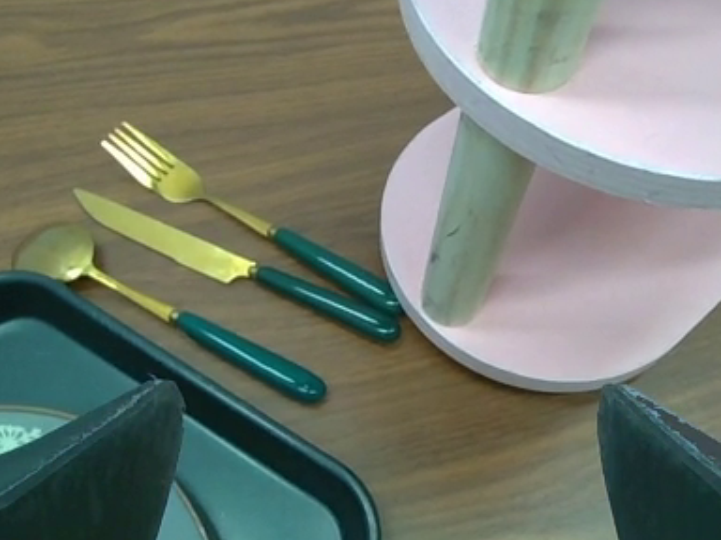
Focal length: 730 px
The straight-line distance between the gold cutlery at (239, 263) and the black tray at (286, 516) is 13.3cm.
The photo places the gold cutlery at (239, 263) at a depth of 39.4cm.
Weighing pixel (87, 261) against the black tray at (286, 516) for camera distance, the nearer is the black tray at (286, 516).
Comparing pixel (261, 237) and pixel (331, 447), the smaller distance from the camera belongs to pixel (331, 447).
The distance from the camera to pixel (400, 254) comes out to 37.1cm.
